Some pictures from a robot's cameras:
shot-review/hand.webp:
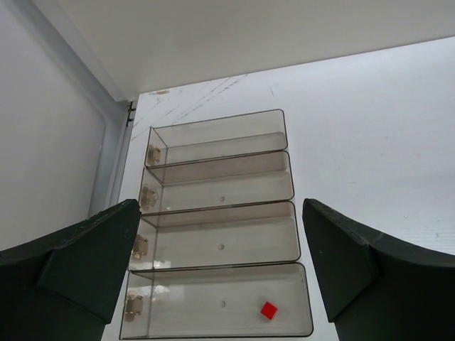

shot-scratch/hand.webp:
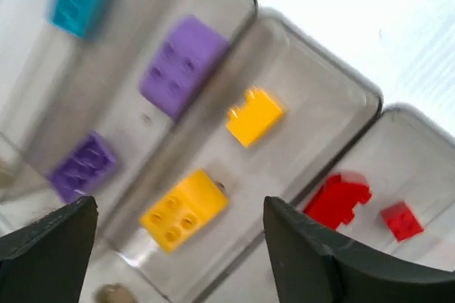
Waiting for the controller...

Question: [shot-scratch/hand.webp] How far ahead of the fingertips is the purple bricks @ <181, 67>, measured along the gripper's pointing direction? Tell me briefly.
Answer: It's 98mm.

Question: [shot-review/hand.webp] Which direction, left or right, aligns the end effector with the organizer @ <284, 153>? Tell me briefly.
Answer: The organizer @ <284, 153>? right.

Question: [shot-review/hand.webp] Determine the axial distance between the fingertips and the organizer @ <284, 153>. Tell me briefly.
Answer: Something like 216mm.

